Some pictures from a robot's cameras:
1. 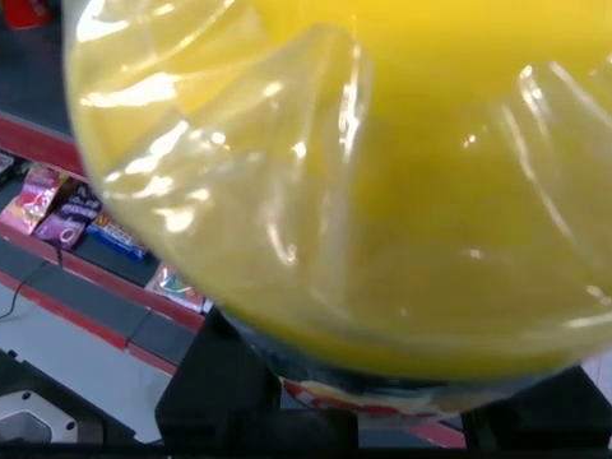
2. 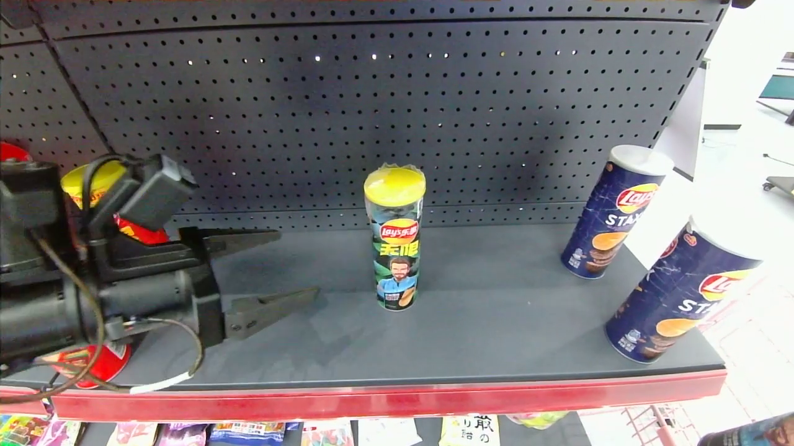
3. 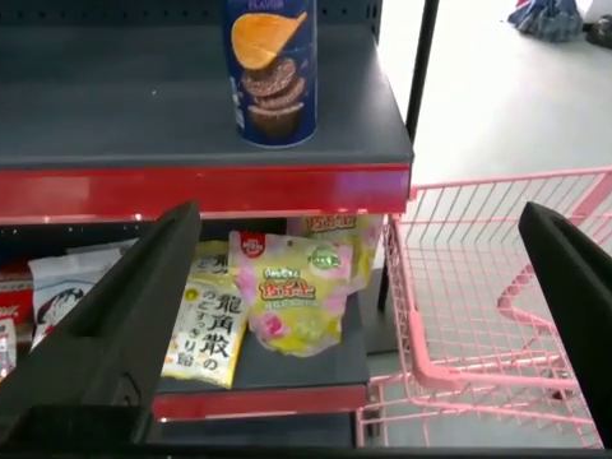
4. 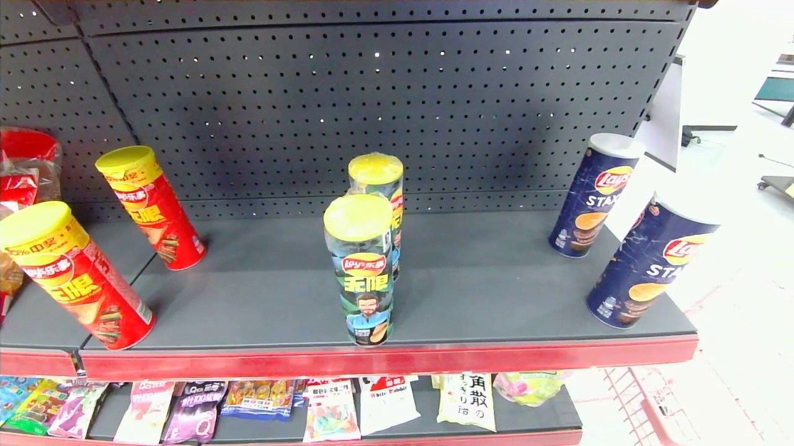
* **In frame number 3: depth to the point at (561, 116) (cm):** 221.4
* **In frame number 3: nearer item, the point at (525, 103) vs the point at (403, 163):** point at (403, 163)
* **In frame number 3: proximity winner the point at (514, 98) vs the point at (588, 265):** point at (588, 265)
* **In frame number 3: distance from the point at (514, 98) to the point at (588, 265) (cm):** 261.7
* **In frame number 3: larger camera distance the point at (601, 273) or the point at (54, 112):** point at (54, 112)
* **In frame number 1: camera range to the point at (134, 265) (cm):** 84.6
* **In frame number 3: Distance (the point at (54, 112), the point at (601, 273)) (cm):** 41.6
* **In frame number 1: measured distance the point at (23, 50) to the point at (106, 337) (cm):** 88.5
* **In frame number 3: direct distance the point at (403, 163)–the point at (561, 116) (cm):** 237.6
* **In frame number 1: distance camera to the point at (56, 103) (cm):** 50.4
